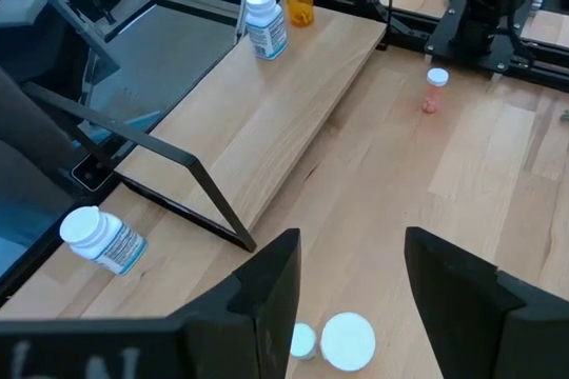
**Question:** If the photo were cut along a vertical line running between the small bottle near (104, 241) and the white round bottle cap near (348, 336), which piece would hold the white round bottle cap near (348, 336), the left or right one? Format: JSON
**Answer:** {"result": "right"}

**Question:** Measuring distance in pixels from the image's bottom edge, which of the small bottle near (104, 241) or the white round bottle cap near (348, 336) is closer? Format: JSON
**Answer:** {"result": "the white round bottle cap"}

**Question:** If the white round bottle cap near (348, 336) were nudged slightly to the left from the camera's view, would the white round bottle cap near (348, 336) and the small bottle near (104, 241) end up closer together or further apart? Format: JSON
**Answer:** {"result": "closer together"}

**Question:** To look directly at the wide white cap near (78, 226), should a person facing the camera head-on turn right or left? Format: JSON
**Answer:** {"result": "right"}

